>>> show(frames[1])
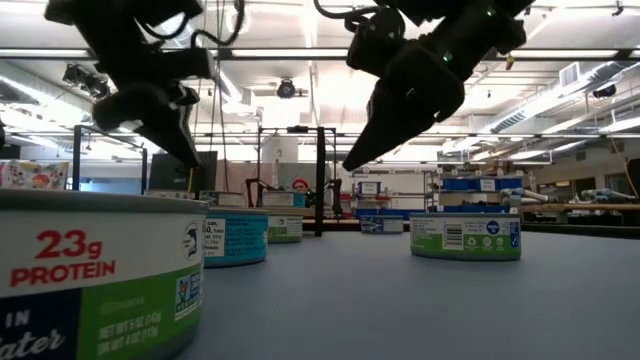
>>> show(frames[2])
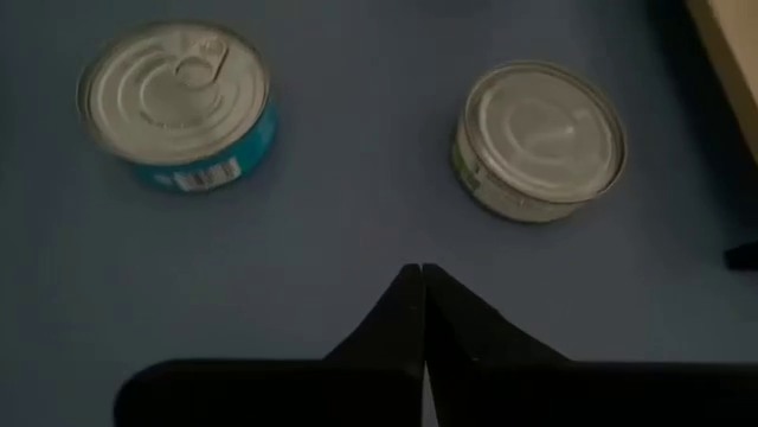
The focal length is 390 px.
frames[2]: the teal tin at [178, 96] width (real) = 0.081 metres.
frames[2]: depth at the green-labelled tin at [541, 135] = 0.195 metres.
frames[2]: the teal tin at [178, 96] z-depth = 0.182 metres.
